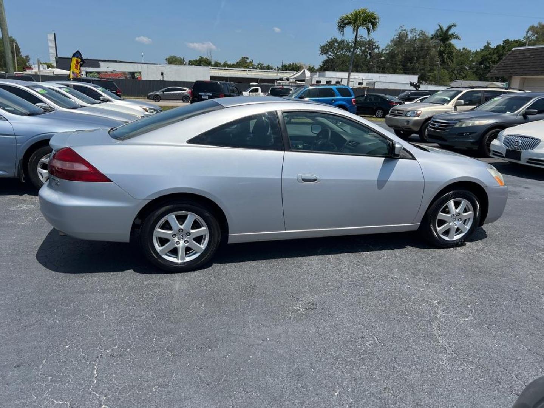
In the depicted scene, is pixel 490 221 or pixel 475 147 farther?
pixel 475 147

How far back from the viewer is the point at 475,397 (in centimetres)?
238

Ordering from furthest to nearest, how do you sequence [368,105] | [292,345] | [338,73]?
[338,73]
[368,105]
[292,345]

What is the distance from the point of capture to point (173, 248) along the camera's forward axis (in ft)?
12.0

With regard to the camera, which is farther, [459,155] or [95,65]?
[95,65]

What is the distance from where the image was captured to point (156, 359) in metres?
2.61

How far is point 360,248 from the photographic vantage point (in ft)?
14.6

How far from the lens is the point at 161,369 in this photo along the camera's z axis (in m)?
2.52

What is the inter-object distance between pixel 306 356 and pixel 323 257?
1.62 meters

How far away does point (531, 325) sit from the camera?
10.2ft

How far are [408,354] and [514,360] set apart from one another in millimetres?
700

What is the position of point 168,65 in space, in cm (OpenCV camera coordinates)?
(-1338, -1791, 5209)

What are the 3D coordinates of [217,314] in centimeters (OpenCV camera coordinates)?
(-42, 85, 312)

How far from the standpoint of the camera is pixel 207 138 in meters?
3.65

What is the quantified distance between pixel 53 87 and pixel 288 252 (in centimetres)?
967

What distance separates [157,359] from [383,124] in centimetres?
1914

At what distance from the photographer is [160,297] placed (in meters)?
3.32

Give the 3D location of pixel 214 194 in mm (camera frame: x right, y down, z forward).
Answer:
(-506, -85, 3572)

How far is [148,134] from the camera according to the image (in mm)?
3652

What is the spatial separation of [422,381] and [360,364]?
1.24ft

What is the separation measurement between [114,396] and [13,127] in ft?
15.7

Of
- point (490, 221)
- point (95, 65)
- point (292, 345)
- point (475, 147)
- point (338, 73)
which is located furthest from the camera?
point (95, 65)

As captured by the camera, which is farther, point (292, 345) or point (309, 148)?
point (309, 148)
